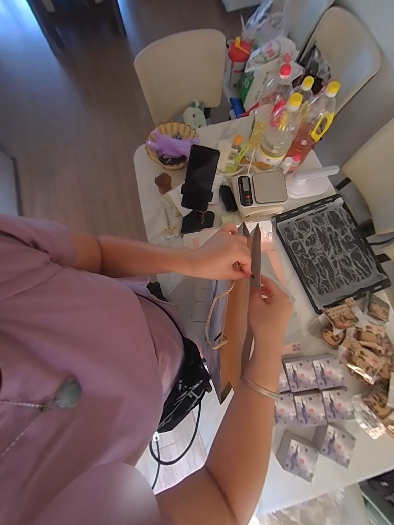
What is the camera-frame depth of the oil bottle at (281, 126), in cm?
70.9
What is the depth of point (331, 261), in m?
0.768
